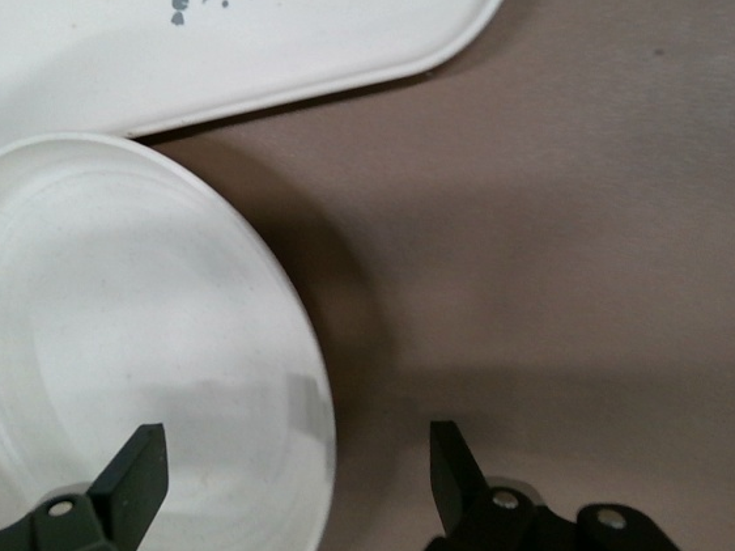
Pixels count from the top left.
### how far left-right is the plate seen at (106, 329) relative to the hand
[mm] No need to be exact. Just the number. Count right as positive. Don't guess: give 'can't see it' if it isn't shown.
-83

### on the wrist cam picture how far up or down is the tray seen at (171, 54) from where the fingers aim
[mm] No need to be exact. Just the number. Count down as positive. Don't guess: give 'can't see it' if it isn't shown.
-126

